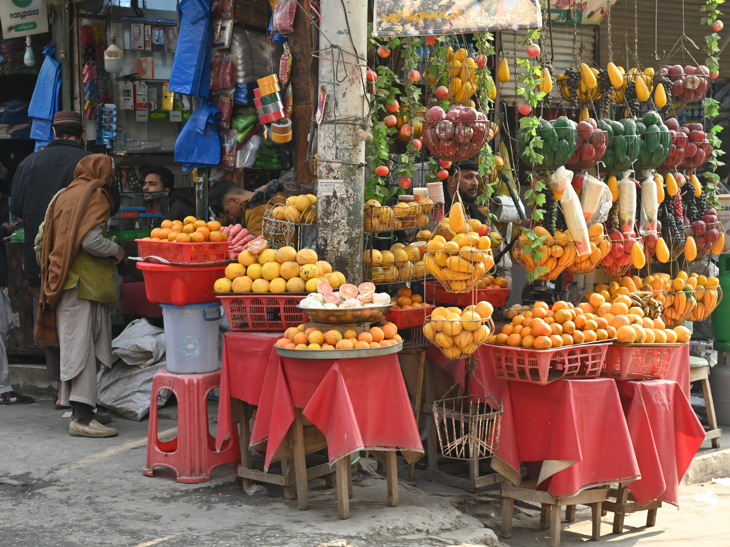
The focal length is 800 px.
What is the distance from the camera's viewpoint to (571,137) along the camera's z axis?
497cm

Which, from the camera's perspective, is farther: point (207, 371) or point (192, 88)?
point (192, 88)

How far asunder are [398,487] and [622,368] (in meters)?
1.56

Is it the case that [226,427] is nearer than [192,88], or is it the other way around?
[226,427]

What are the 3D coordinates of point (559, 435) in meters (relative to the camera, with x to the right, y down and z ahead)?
(1.09, 0.91, 4.48)

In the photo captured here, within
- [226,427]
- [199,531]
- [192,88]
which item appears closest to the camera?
[199,531]

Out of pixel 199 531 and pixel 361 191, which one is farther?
pixel 361 191

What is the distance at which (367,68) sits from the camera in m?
5.10

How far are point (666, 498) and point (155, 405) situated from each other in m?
3.17

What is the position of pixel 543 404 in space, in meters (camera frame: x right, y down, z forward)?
(1.03, 0.76, 4.60)

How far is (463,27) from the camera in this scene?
4.43 m

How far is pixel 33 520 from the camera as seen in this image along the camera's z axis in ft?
14.1

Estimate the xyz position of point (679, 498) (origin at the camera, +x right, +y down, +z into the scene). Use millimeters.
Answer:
(2240, 1607, 5657)

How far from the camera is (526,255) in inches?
197

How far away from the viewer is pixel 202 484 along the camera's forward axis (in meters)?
4.92

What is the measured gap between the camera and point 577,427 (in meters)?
4.47

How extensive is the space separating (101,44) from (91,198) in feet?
9.70

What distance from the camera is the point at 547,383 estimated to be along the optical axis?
4499 millimetres

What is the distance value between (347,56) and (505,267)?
7.59 feet

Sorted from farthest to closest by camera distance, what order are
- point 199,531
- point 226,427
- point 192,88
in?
point 192,88, point 226,427, point 199,531

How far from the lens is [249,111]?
272 inches

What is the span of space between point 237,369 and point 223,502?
30.2 inches

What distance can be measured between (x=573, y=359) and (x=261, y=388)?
5.98 feet
